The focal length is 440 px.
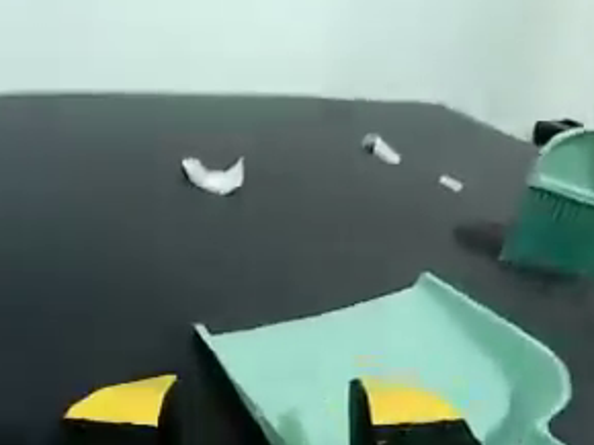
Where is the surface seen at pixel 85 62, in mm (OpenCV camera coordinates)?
(-287, -215, 510)

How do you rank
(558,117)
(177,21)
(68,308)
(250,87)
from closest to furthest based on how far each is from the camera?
(68,308) → (177,21) → (250,87) → (558,117)

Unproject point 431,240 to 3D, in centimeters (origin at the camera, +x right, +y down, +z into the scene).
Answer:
(10.4, 1.5, 32.4)

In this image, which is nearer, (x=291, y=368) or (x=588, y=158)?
(x=291, y=368)

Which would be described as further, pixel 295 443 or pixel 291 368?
pixel 291 368

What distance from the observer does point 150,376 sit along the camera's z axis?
165 millimetres

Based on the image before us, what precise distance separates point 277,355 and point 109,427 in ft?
0.391

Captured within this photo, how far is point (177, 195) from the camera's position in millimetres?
313

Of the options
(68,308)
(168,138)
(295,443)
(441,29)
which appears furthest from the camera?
(441,29)

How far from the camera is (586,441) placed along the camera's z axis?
16.1 centimetres

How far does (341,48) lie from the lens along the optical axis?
0.711 m

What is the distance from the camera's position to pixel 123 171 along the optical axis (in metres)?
0.333

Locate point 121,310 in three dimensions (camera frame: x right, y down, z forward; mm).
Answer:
(-84, 44, 195)

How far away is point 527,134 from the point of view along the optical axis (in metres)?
1.176

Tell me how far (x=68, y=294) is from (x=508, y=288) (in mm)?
279

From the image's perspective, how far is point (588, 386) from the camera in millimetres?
198

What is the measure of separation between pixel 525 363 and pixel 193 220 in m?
0.221

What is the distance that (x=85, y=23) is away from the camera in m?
0.483

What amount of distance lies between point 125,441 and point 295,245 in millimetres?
213

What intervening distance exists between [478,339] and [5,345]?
0.232 m

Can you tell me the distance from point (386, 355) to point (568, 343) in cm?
13.5

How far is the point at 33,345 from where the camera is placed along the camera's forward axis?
158 millimetres

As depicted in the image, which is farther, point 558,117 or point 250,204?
point 558,117
